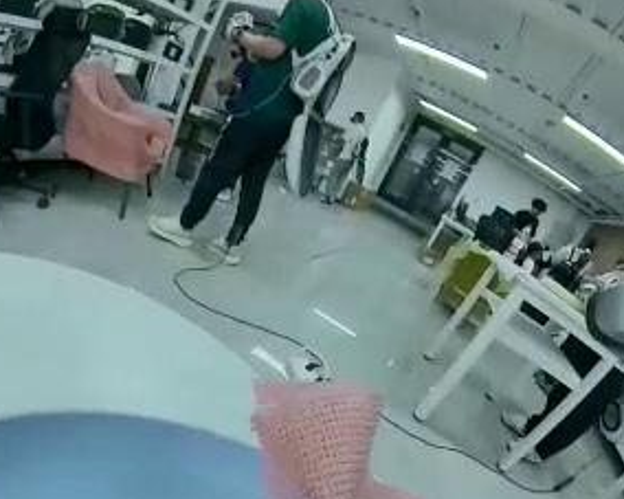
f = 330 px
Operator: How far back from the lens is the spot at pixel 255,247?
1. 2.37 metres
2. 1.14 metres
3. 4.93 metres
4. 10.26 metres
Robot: 1.
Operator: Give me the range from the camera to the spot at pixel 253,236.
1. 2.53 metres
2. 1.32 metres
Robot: 1.
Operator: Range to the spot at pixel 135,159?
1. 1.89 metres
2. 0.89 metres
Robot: 1.
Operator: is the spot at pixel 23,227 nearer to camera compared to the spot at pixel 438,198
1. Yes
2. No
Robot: 1.
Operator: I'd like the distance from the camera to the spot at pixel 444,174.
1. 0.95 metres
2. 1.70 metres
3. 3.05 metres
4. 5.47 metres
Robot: 4.
